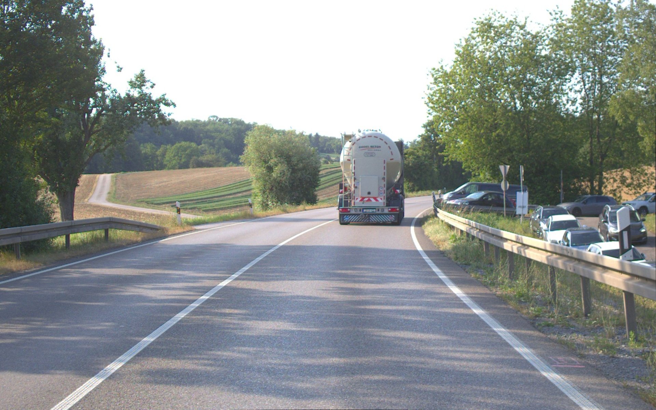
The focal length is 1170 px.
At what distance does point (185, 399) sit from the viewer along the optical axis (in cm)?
834

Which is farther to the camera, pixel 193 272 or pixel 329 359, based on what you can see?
pixel 193 272

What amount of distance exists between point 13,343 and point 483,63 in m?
69.3

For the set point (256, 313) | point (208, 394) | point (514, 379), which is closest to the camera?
point (208, 394)

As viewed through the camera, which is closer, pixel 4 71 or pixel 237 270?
pixel 237 270

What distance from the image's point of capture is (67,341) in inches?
452

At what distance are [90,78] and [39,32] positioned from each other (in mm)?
3179

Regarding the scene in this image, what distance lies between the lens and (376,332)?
12.2 meters

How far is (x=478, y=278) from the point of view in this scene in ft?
62.9

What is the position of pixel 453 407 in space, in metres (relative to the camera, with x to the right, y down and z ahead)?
(0.87, 1.41, 8.02)

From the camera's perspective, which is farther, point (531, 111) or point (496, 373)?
point (531, 111)

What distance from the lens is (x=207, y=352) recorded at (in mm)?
10767

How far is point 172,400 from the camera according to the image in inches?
326

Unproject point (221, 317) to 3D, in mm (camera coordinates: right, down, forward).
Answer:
(-1206, 1340, 13586)

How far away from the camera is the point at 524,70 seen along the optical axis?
254 feet

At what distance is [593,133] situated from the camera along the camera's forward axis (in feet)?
258

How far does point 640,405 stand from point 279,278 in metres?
11.2

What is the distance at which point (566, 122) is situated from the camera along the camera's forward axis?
78.0 metres

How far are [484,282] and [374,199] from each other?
2794cm

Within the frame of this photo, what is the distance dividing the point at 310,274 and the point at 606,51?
63428mm

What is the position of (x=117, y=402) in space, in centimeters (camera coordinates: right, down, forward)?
(-146, 140, 820)

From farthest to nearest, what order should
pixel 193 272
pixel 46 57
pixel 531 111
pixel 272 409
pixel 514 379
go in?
pixel 531 111 > pixel 46 57 > pixel 193 272 > pixel 514 379 > pixel 272 409

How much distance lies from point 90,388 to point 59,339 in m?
3.10
